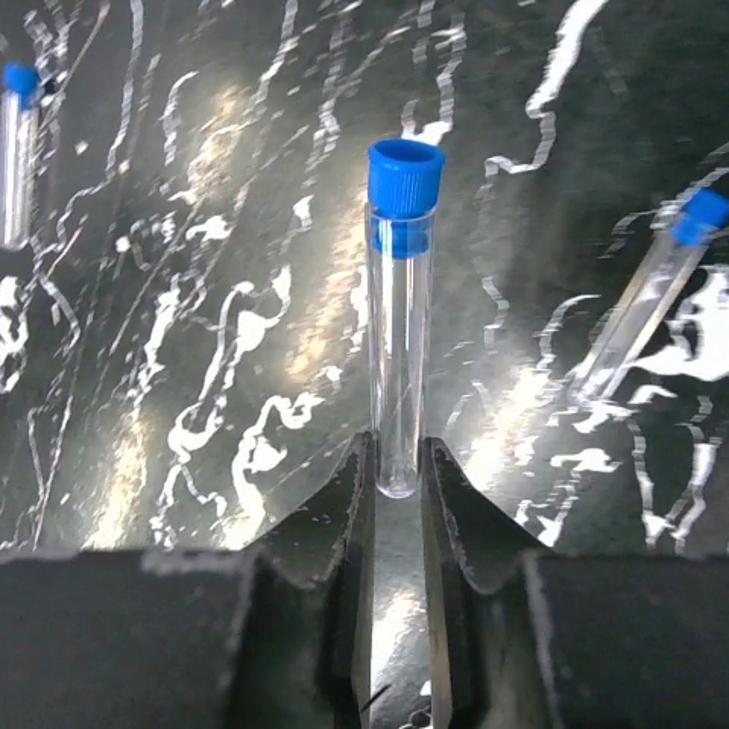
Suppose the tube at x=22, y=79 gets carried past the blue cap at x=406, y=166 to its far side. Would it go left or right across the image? Right
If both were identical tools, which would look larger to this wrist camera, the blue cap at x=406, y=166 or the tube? The blue cap
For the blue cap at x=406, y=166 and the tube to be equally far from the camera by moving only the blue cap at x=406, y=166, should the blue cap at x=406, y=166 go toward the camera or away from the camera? Away from the camera
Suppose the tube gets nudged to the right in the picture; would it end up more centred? Yes
